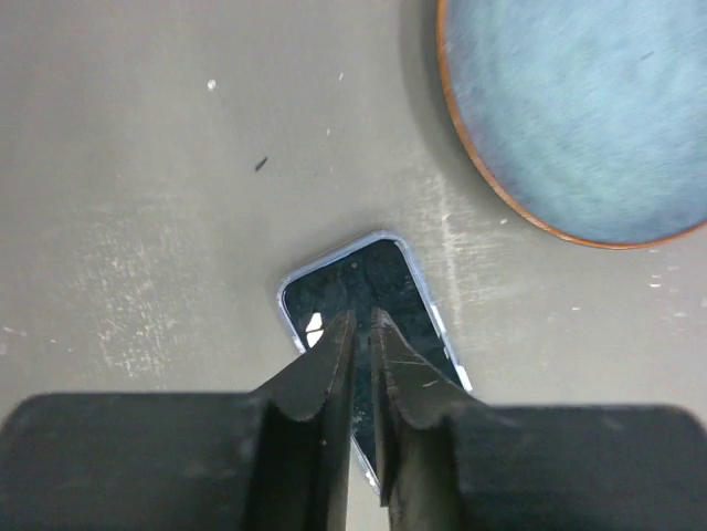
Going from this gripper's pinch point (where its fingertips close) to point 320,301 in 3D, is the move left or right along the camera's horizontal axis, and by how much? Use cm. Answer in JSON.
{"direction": "left", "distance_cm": 2.1}

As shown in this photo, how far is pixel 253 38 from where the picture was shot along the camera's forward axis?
20.5 centimetres

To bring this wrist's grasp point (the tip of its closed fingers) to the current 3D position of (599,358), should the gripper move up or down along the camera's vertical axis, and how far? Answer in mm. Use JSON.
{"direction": "down", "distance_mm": 39}

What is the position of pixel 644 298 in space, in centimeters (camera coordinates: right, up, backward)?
(17.7, -2.0, -26.5)

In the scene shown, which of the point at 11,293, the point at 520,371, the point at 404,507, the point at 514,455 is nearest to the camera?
the point at 514,455

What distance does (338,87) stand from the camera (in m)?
0.215

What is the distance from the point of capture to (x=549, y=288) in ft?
0.833

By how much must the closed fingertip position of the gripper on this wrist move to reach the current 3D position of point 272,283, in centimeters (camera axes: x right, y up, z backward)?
(-4.7, 1.0, -7.8)

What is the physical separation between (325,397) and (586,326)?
236mm

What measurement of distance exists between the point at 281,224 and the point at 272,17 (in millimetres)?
99

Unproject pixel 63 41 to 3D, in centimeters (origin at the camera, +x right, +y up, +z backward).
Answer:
(-13.4, 10.2, -19.3)

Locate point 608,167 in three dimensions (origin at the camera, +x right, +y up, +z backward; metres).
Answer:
(0.135, 0.053, -0.232)

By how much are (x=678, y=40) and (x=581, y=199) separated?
0.333ft

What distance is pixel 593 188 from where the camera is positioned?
230 millimetres

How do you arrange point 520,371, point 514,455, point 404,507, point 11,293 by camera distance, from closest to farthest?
point 514,455 → point 404,507 → point 11,293 → point 520,371

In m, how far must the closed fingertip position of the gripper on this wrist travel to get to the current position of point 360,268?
0.075

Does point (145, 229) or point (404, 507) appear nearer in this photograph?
point (404, 507)

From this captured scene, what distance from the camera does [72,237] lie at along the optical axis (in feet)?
0.682

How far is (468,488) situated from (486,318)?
0.747ft

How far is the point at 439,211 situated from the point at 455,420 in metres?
0.206

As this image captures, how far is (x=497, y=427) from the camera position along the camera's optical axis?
0.107ft

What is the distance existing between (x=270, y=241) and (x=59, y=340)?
11.7cm

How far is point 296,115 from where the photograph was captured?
0.215 m

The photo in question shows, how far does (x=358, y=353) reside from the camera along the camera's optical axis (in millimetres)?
231

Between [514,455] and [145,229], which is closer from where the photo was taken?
[514,455]

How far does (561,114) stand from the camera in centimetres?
22.7

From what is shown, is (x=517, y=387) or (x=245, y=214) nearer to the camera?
(x=245, y=214)
